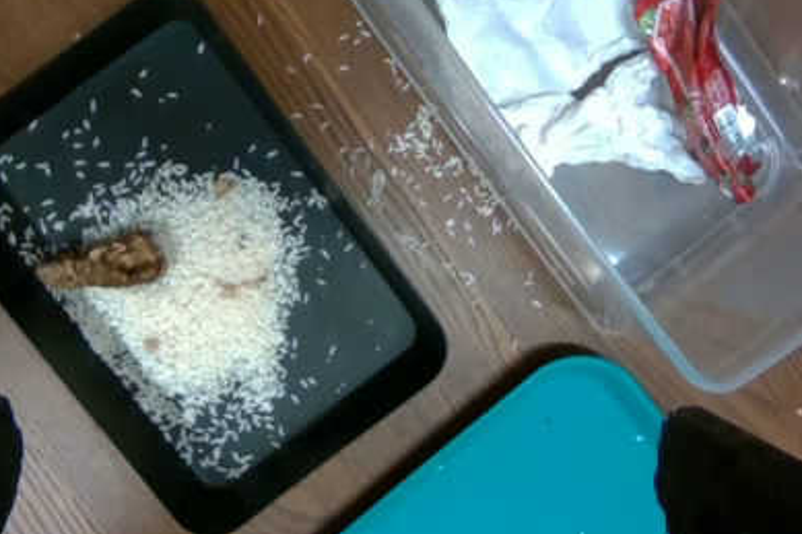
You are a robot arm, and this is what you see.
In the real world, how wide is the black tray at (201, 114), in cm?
19.8 centimeters, roughly.
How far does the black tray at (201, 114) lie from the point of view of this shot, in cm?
Estimated at 39.9 centimeters.
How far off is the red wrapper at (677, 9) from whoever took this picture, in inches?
About 15.0 inches from the camera.
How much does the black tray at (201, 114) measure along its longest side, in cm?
Maybe 28.7 centimeters.
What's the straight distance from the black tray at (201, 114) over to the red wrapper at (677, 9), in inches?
About 11.1 inches, straight-line.
